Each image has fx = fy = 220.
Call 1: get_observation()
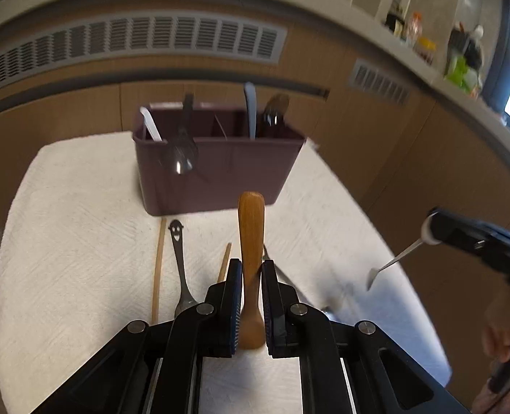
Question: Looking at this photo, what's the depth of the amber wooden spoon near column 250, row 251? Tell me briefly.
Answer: 4.2 in from the camera.

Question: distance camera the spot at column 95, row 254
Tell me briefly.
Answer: 7.7 in from the camera.

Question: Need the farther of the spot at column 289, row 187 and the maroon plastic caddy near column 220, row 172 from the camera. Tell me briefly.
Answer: The spot at column 289, row 187, it's more distant.

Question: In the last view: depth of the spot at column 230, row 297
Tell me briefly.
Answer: Somewhere near 3.4 in.

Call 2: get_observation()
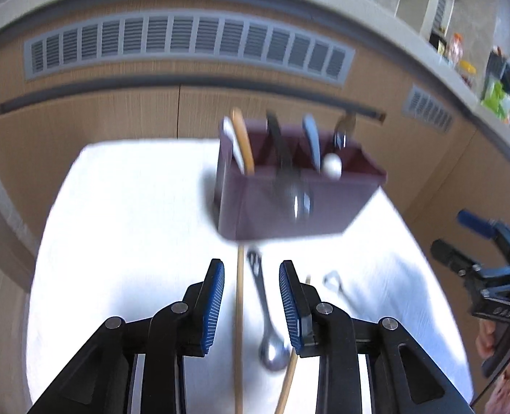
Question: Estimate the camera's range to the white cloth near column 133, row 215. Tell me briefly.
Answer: That's 9.3 in.

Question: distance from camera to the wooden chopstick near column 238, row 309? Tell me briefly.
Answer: Approximately 7.6 in.

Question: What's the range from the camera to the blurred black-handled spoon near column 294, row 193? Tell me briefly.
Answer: I'd say 6.2 in.

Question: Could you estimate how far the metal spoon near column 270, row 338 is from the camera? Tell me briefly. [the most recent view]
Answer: Estimated at 7.0 in.

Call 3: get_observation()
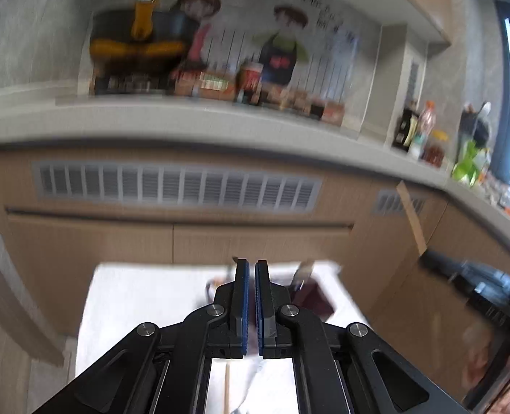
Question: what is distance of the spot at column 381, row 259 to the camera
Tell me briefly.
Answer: Its depth is about 26.9 in.

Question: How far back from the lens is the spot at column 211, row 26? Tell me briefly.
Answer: Its depth is about 25.4 in.

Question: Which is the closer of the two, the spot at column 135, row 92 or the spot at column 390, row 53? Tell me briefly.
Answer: The spot at column 135, row 92 sits closer.

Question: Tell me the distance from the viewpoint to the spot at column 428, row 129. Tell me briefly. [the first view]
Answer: The depth is 21.9 in.

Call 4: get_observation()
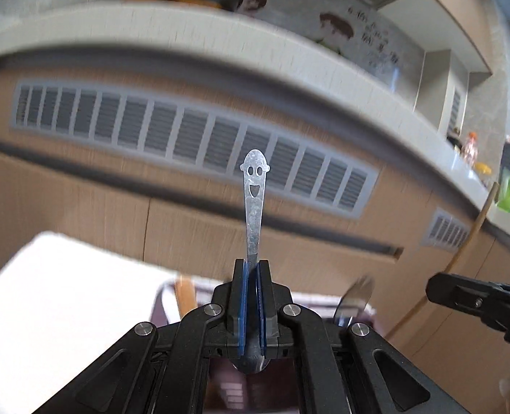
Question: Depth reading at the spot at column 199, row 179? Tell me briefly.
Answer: The depth is 10.1 in.

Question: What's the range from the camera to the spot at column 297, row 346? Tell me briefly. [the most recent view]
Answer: Looks like 2.4 in.

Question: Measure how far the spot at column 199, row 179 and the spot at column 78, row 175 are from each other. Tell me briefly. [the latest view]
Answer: About 7.1 in, straight-line.

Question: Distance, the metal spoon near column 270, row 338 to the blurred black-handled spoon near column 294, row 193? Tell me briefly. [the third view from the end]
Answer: About 5.2 in apart.

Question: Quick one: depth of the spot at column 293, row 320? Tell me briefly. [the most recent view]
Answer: It's 2.8 in away.

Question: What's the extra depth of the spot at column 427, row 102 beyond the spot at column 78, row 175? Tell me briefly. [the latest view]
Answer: About 19.4 in.

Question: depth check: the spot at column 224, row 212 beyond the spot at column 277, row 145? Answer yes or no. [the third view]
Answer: Yes.

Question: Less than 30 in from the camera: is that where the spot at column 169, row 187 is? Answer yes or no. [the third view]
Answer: Yes.

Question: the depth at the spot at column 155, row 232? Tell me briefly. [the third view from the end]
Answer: Approximately 9.0 in.

